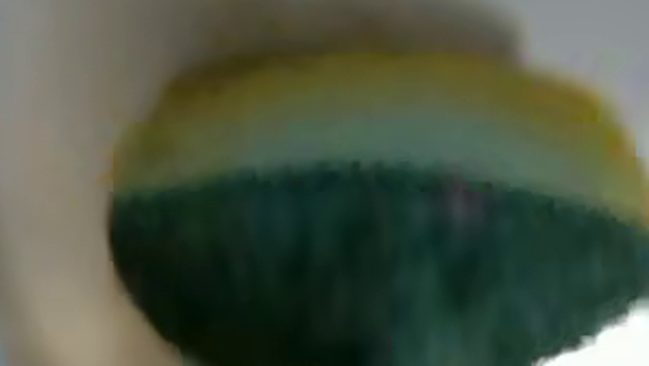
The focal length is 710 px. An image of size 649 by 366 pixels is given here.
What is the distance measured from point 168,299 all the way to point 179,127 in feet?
0.067

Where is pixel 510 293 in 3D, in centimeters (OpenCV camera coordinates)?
(2.0, 1.2, 7.5)

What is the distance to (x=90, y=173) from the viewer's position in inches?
3.46

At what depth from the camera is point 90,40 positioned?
83mm

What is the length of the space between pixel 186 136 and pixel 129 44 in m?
0.013

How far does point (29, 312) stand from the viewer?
0.092 meters

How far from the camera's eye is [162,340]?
0.091 meters

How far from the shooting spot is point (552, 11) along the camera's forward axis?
0.096 m

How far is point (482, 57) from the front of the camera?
9.5 centimetres

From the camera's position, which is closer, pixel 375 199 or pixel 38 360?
pixel 375 199

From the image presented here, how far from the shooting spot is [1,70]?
83mm

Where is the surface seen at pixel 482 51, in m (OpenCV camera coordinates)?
(0.022, -0.018, 0.095)

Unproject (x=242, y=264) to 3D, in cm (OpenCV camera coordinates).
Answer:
(-0.9, 0.9, 7.9)

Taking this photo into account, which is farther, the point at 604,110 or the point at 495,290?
the point at 604,110

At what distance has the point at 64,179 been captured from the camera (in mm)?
88

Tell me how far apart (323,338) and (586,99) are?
53 millimetres

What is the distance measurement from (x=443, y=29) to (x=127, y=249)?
0.049 meters

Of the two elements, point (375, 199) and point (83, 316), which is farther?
point (83, 316)

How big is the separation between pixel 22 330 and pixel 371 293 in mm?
46

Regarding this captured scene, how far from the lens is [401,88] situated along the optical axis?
0.283ft
